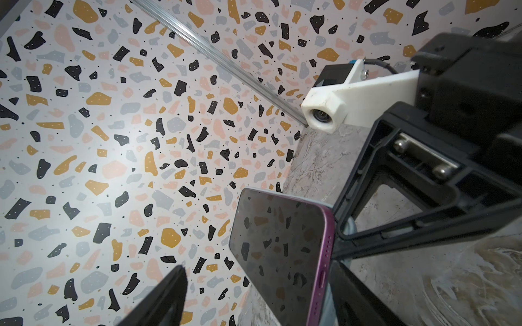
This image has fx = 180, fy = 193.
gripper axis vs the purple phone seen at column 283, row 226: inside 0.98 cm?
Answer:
No
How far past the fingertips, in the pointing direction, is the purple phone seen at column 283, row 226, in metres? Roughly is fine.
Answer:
0.04
